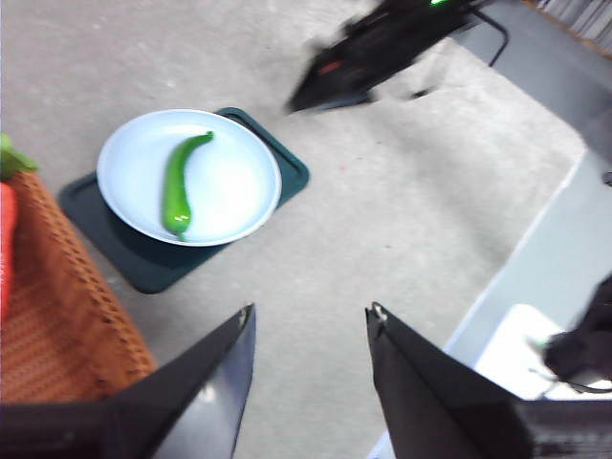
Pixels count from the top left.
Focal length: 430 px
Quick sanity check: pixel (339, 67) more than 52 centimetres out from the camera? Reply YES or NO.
NO
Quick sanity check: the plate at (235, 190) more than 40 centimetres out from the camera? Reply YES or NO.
YES
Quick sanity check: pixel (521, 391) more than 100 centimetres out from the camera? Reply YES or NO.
NO
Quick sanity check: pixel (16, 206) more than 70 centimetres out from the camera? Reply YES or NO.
NO
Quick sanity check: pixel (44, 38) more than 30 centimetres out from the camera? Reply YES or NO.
YES
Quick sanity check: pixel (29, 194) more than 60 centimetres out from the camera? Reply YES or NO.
NO
